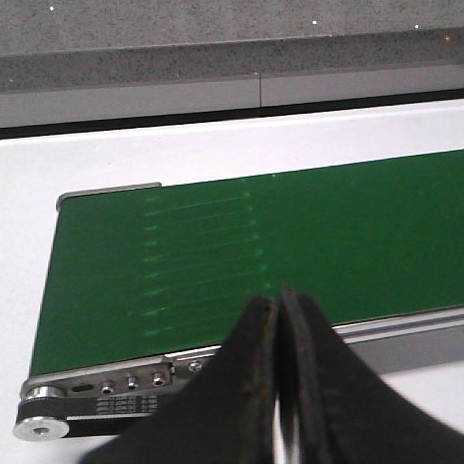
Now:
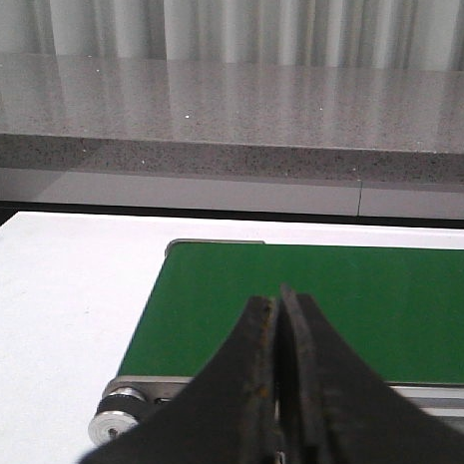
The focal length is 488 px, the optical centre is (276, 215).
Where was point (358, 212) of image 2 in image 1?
[260, 103]
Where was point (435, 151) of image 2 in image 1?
[331, 33]
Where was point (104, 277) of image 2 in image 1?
[1, 226]
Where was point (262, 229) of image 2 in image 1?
[163, 137]
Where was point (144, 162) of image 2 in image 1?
[12, 80]
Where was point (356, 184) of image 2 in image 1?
[254, 76]
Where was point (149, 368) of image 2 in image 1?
[61, 362]
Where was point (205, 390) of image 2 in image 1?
on the gripper
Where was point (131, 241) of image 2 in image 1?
[22, 175]
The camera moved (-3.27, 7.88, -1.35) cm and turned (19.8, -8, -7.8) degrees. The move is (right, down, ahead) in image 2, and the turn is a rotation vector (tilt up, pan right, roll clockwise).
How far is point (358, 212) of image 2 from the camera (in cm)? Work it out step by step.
Match in image 1: (260, 103)
Lens distortion: small
Corrected for the turn = (260, 103) rotated by (-19.8, 8, 7.8) degrees = (332, 277)
Parallax in y = 277 - 212 = 65 px
Pixels from centre = 277 - 215 = 62 px
Depth = (focal length * move down - pixels from centre * move ahead) / parallax = (488 * 7.88 - 62 * (-1.35)) / 65 = (3845.44 - (-83.7)) / 65 = 3929.14 / 65 = 60.4 cm
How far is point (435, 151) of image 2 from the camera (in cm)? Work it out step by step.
Match in image 1: (331, 33)
Lens distortion: small
Corrected for the turn = (331, 33) rotated by (-19.8, 8, 7.8) degrees = (409, 220)
Parallax in y = 220 - 151 = 69 px
Pixels from centre = 220 - 215 = 5 px
Depth = (focal length * move down - pixels from centre * move ahead) / parallax = (488 * 7.88 - 5 * (-1.35)) / 69 = (3845.44 - (-6.75)) / 69 = 3852.19 / 69 = 55.8 cm
